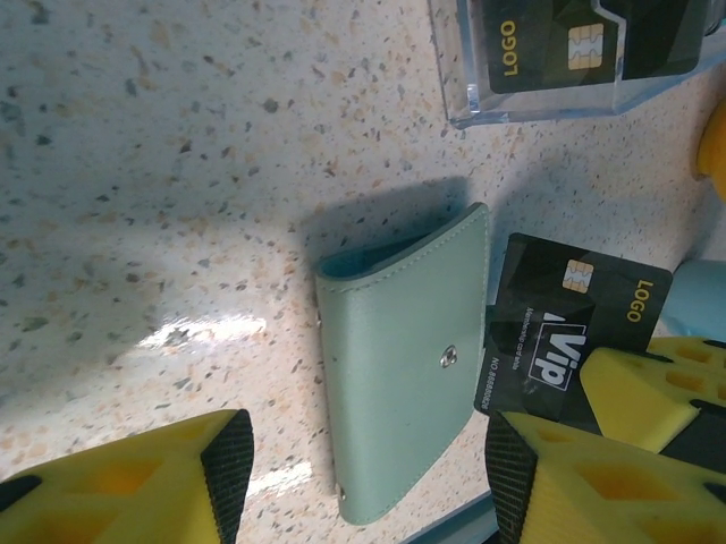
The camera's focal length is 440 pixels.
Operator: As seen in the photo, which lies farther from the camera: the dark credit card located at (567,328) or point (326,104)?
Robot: The dark credit card located at (567,328), by depth.
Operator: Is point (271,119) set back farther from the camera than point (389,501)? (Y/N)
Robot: N.
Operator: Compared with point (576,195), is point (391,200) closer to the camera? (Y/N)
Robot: Y.
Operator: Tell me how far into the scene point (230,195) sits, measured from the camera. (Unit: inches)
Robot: I'd say 4.3in.
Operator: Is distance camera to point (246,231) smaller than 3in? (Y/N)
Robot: N.
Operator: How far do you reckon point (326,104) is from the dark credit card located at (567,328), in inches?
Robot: About 4.6in.
